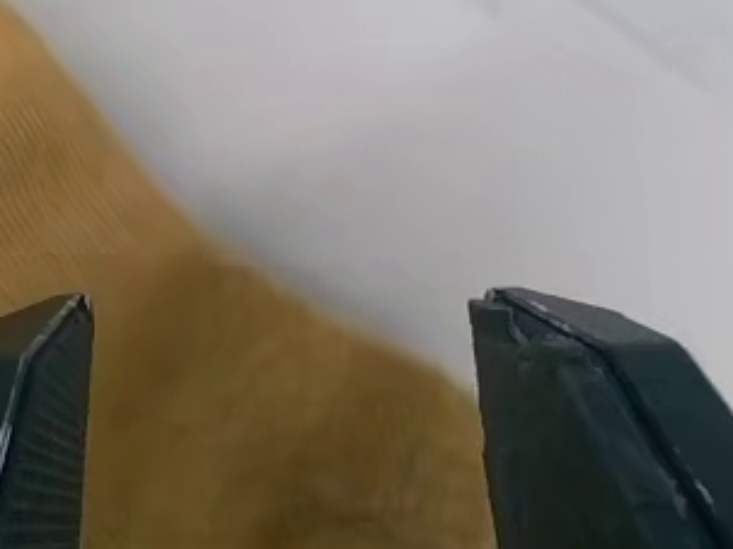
1. what depth is the surface at column 630, row 400 at
A rough figure will do. Tell me briefly.
Depth: 3 inches.
2. Distance of the surface at column 218, row 124 from the lens? A rough figure will do. Tell me briefly.
Depth: 7 inches.
3. Depth to the surface at column 649, row 1, please. A rough figure will do. Tell me briefly.
I'd estimate 10 inches.
4. How do the surface at column 10, row 209 and the surface at column 322, row 499 compare, which is closer to the camera? Tell me briefly.
The surface at column 322, row 499 is nearer.
